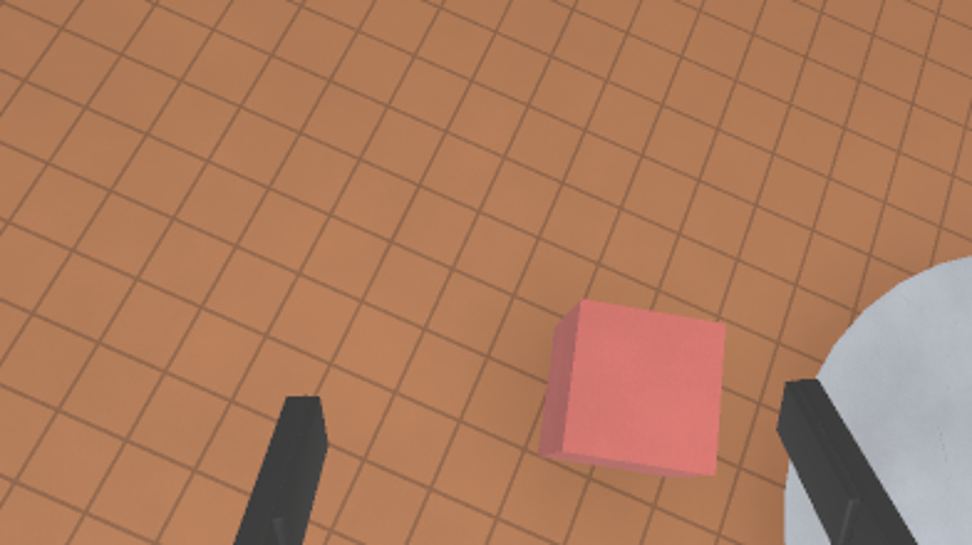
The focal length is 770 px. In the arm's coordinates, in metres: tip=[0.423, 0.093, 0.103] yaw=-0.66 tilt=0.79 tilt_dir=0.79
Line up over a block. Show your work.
Block: at (633, 390)
Spot straight below the gripper: (498, 439)
Gap right in the picture ≈ 0.038 m
Gap up in the picture ≈ 0.012 m
Picture right, in the arm's axes = (cos(yaw), sin(yaw)) = (cos(-0.66), sin(-0.66)) = (0.790, -0.613)
Picture up, in the arm's axes = (-sin(yaw), cos(yaw)) = (0.613, 0.790)
Move = gap right × picture right + gap up × picture up = 0.038 × (0.790, -0.613) + 0.012 × (0.613, 0.790) = (0.037, -0.014) m
New position = tip + move = (0.423, 0.093) + (0.037, -0.014) = (0.460, 0.079) m
Distance to move = √(0.037² + (-0.014)²) = 0.040 m
Lined up before moving (within 0.02 m)? 0.040 ≥ 0.02, so no
